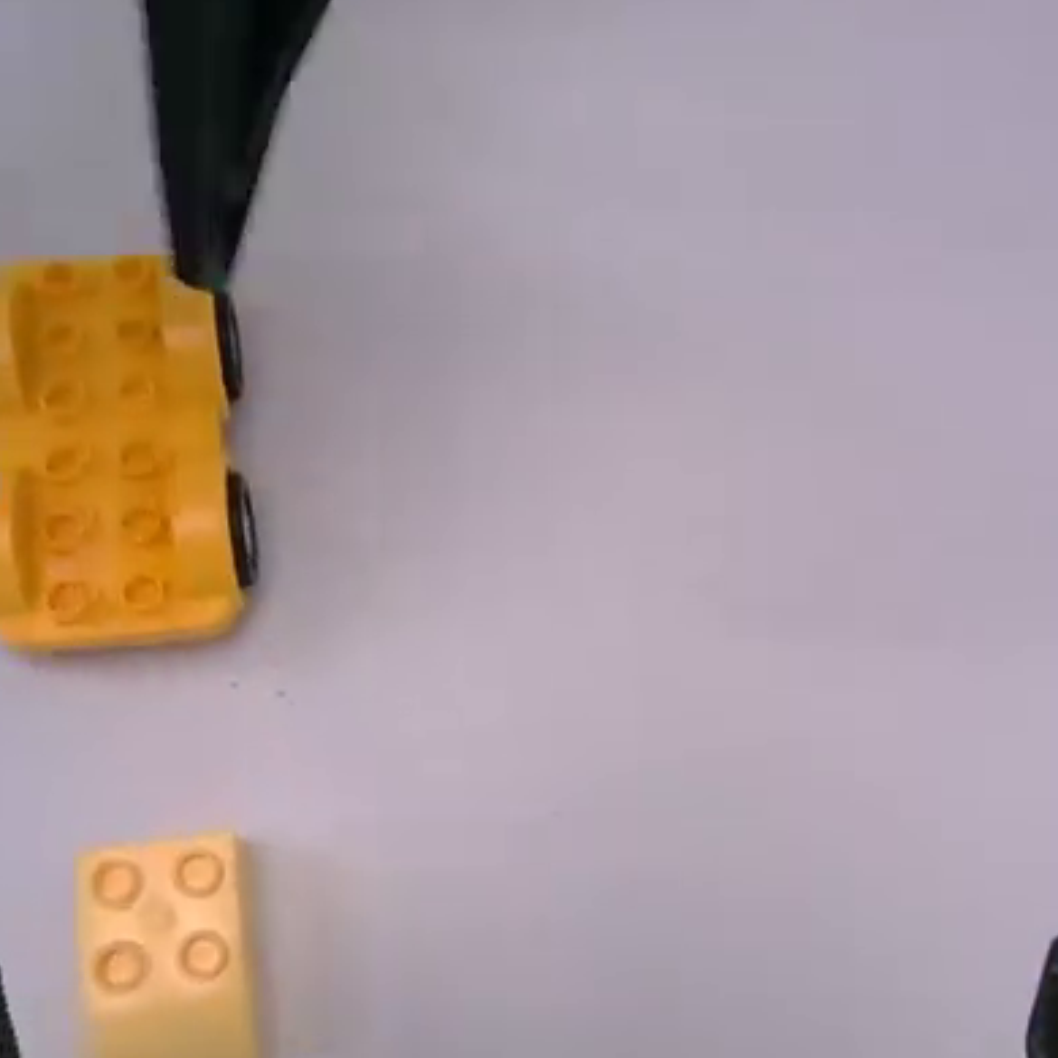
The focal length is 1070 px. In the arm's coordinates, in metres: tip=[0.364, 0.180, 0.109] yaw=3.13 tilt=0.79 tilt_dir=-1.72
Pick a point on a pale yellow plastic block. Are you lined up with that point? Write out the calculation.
Pale yellow plastic block: at (166, 953)
Spot straight below the gripper: (433, 990)
Error right in the image ~ -0.053 m
Error up in the image ~ 0.007 m
Image right, in the arm's axes = (cos(yaw), sin(yaw)) = (cos(3.13), sin(3.13)) = (-1.000, 0.012)
Image up, in the arm's axes = (-sin(yaw), cos(yaw)) = (-0.012, -1.000)
Move = error right * image right + error up * image up = -0.053 * (-1.000, 0.012) + 0.007 * (-0.012, -1.000) = (0.053, -0.008) m
Target = tip + move = (0.364, 0.180) + (0.053, -0.008) = (0.417, 0.172) m
Distance to move = sqrt(0.053**2 + (-0.008)**2) = 0.054 m
Lined up (within 0.02 m)? 0.054 >= 0.02, so no
